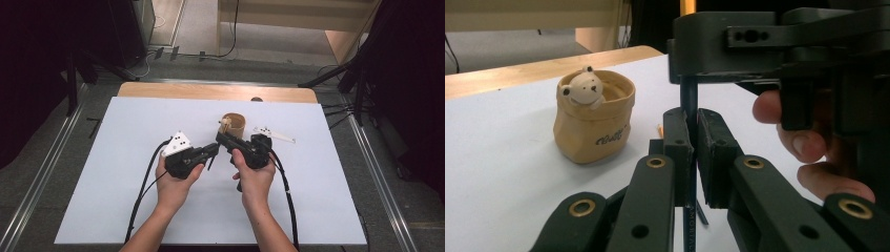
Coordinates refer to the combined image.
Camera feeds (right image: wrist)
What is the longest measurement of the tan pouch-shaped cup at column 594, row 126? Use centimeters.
10.3cm
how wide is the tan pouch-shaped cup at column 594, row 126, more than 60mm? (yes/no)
yes
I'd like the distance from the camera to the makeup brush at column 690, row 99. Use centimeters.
9.4cm
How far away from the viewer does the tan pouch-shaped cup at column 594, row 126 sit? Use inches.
8.6in
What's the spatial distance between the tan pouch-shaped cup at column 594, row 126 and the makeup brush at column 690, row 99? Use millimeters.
149mm
